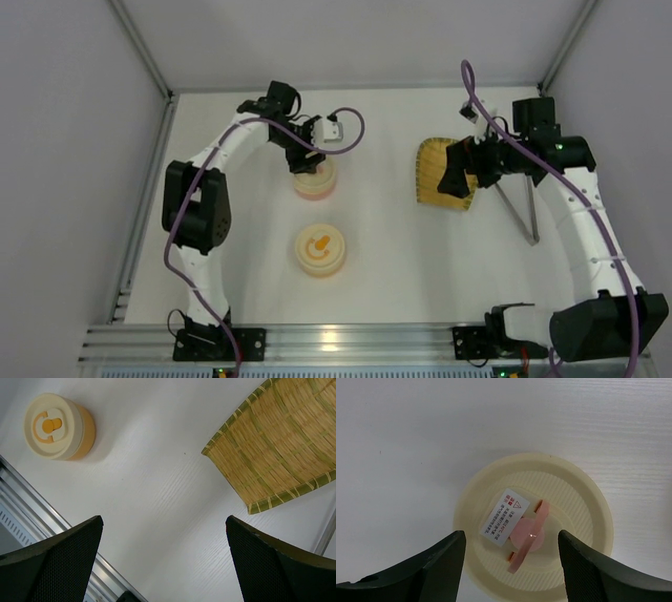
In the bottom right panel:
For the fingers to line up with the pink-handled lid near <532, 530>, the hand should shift 0.6 inches to the right.
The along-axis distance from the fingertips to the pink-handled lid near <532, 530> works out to 0.4 inches.
